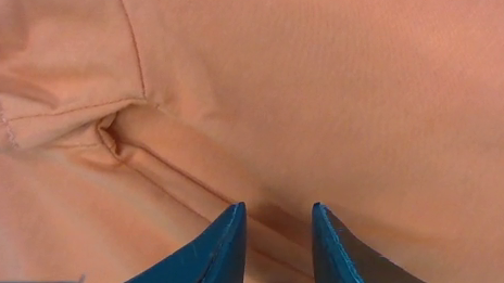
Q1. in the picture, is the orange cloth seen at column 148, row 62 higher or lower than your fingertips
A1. Higher.

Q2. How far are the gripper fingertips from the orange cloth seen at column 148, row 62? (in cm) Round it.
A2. 7 centimeters.

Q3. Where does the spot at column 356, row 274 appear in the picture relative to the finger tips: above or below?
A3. Below.

